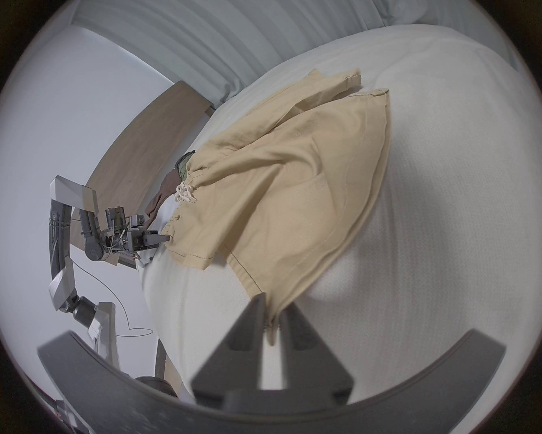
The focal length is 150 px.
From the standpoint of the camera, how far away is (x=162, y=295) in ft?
0.81

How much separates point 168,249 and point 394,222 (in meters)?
0.36

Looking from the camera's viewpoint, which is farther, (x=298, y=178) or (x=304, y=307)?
(x=298, y=178)

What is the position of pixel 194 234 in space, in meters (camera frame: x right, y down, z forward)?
(-0.122, 0.028, 0.220)

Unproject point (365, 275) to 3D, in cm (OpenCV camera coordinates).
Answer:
(6.1, 3.7, 8.0)

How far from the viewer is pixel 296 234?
117 mm

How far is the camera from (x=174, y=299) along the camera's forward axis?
21.2 cm

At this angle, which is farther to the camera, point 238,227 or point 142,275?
point 142,275

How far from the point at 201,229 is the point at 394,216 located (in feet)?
0.68

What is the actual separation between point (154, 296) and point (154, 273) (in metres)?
0.08

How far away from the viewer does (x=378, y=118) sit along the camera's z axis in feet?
0.32

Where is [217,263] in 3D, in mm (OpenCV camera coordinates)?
(-67, 59, 177)

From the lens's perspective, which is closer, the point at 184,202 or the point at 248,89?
the point at 184,202

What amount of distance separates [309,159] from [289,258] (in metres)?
0.09

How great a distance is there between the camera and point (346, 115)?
0.396 feet

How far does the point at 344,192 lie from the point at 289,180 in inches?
2.73

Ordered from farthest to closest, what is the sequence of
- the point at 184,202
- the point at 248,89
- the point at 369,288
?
the point at 248,89 → the point at 184,202 → the point at 369,288

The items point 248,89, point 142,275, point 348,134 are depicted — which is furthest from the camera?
point 248,89

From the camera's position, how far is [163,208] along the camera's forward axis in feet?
1.39

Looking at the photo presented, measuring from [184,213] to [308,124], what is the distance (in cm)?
29.0

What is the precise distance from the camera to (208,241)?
0.500ft

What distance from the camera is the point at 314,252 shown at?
3.78 inches

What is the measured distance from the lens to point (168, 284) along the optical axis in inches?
9.77
